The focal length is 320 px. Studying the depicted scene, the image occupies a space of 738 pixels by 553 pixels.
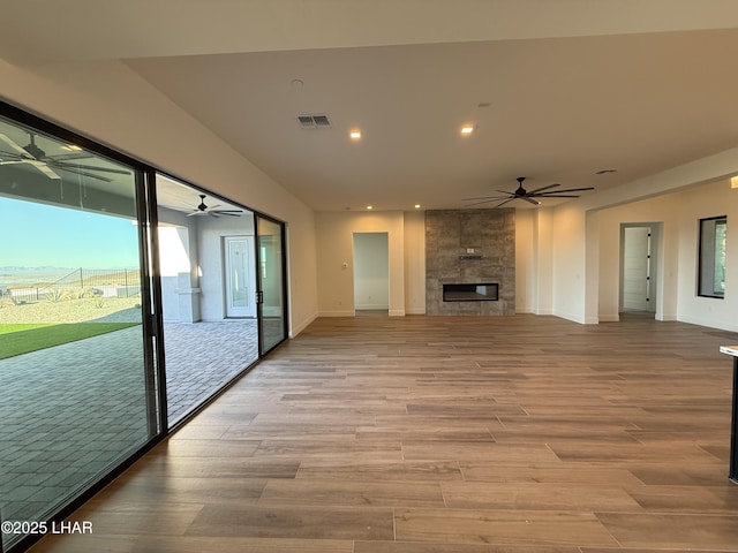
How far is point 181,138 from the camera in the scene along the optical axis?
2.82 metres

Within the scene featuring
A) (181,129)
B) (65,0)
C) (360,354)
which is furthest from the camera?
(360,354)

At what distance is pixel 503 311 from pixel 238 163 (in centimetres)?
736

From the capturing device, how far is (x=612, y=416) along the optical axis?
2.87 meters

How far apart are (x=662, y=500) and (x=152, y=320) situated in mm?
3659

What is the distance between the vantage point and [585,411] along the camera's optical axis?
9.73 ft

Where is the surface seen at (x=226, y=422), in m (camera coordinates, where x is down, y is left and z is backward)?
(1.33, 1.29, -2.87)

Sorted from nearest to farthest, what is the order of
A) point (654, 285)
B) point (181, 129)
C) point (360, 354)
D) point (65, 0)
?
point (65, 0) → point (181, 129) → point (360, 354) → point (654, 285)

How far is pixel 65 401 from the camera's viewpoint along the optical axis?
6.44ft

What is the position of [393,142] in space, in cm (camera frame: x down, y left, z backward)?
(-156, -29, -366)

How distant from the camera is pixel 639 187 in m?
5.55

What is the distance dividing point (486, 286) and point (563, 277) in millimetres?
1863

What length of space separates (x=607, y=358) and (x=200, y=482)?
5.21m

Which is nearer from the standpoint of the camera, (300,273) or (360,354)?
(360,354)

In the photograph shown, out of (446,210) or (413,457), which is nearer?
(413,457)

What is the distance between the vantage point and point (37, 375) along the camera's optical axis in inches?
69.6

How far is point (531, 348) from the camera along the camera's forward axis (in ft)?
17.1

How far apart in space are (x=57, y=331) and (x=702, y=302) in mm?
10291

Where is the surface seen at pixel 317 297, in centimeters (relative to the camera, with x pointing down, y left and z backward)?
(59, 143, -878)

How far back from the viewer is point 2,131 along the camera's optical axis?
1568mm

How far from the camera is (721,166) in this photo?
165 inches

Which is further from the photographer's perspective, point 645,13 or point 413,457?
point 413,457

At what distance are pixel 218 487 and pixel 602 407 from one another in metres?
3.38
